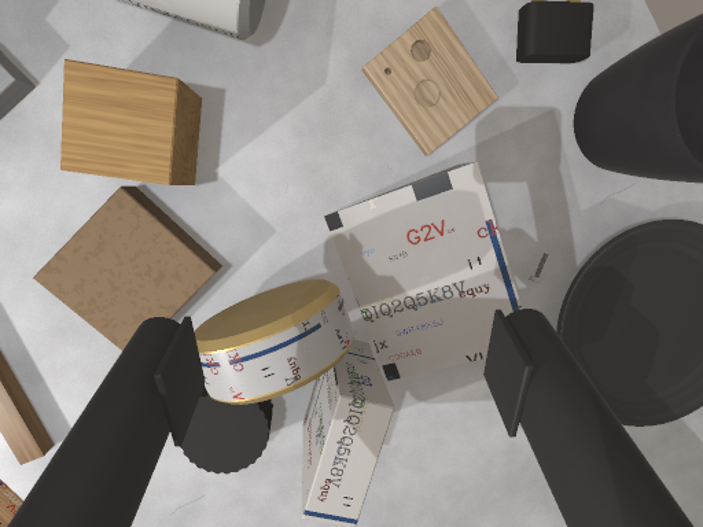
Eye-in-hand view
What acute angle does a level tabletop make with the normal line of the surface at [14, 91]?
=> about 1°
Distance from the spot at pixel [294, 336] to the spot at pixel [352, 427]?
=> about 2.0 inches
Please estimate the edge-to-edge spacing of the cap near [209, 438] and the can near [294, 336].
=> about 0.4 inches
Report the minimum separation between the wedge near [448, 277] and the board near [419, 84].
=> about 0.5 inches
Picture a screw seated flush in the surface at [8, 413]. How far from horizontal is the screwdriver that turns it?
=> about 89°
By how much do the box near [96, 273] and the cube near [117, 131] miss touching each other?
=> about 0.2 inches
